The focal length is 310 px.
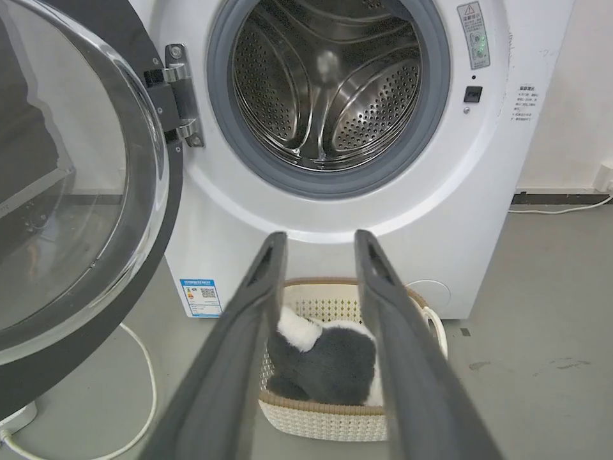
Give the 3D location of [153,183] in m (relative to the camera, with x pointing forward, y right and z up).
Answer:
(0.330, -0.158, 0.048)

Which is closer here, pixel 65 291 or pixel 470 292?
pixel 65 291

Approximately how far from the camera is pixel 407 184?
19.56 inches

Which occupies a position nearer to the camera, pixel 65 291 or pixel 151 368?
pixel 65 291

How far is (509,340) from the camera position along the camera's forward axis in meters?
0.63

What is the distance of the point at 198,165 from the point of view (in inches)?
20.00

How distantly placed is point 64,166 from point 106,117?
0.224ft

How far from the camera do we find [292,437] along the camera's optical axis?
50.7cm

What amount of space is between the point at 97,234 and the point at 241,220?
217 mm

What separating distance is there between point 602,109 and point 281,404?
1212mm

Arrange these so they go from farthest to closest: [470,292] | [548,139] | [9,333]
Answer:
[548,139], [470,292], [9,333]

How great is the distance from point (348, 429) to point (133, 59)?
548mm

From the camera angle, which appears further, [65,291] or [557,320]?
[557,320]

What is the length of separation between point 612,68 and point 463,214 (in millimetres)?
828

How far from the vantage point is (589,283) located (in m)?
0.73

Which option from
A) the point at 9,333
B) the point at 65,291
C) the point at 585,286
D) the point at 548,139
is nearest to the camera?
the point at 9,333

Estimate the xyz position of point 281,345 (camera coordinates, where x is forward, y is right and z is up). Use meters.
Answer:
(0.538, -0.042, -0.197)

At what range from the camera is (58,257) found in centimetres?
34.0

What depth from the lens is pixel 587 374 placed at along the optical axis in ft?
1.81

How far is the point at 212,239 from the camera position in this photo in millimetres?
567

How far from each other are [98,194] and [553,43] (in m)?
0.58

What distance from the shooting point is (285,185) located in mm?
519

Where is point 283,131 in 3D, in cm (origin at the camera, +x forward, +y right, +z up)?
(82.1, -6.1, 26.1)
